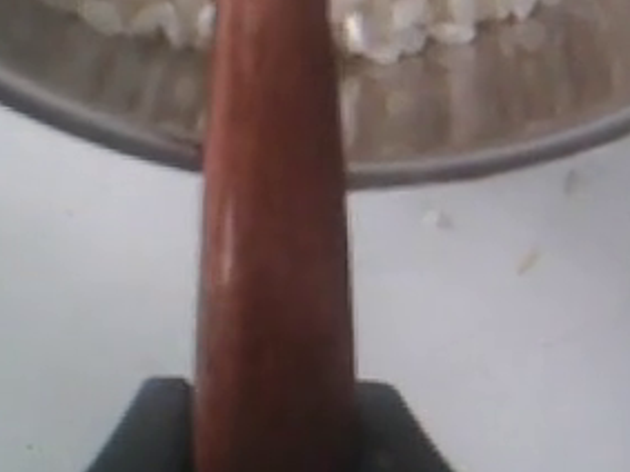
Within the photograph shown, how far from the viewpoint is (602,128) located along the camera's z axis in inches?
4.23

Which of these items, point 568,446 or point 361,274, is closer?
point 361,274

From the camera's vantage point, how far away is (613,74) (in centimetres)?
11.3

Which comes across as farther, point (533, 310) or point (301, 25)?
point (533, 310)

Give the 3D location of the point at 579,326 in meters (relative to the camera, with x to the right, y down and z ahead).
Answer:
(0.047, 0.016, 0.198)

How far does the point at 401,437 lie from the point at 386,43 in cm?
4.4

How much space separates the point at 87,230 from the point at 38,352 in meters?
0.023

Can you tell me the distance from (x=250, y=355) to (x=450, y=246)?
0.087 meters

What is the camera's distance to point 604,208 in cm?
19.0

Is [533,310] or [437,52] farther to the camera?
[533,310]

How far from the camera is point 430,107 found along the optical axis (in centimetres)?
11.4

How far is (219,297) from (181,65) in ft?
0.080

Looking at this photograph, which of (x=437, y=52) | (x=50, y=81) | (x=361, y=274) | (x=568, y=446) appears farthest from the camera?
(x=568, y=446)

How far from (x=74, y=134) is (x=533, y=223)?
110mm

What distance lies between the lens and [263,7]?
0.102 meters

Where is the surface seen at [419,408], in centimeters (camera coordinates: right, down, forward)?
(1.9, 3.1, 19.7)

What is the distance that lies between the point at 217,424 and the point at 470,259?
0.300 ft

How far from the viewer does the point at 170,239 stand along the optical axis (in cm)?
17.3

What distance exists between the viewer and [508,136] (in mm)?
108

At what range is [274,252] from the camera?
103mm

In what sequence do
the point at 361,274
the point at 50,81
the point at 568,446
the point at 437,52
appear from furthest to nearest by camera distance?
the point at 568,446 → the point at 361,274 → the point at 437,52 → the point at 50,81

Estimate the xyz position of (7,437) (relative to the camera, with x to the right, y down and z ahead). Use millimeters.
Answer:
(-51, 33, 180)

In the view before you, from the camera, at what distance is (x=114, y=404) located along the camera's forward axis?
0.182 m
